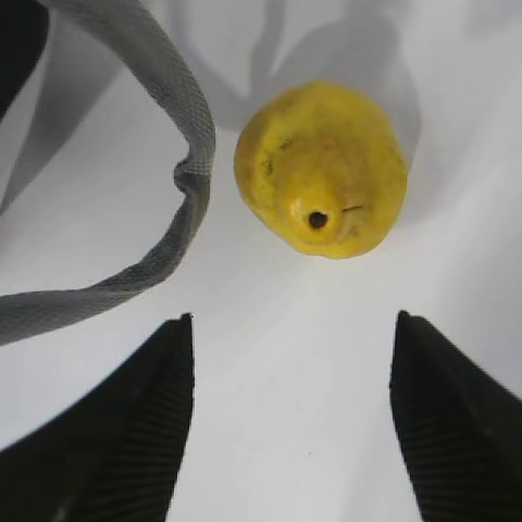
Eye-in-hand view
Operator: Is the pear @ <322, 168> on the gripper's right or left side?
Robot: right
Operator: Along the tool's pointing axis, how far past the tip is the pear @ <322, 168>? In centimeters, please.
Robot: 7.7
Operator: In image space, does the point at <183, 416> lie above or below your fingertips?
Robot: below
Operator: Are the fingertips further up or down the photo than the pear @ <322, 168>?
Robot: down
